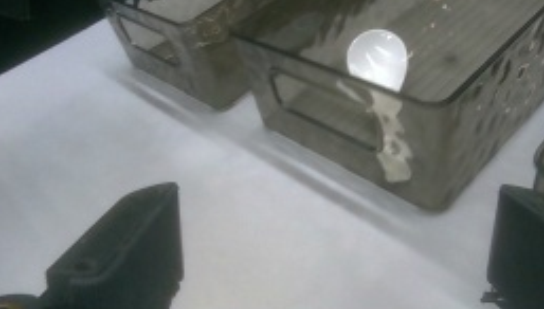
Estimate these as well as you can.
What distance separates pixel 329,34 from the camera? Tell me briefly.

0.352m, roughly.

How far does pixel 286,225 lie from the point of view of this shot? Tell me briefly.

I'd say 0.265m.

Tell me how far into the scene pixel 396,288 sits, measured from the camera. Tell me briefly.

That's 0.219m.

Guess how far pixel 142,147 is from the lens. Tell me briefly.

The camera is 0.355m from pixel 142,147.

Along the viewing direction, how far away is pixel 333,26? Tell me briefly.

Close to 0.351m.

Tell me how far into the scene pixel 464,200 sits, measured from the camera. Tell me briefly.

Somewhere near 0.247m.

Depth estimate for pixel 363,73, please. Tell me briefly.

Roughly 0.326m from the viewpoint.

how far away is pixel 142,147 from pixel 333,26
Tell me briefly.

The distance is about 0.171m.

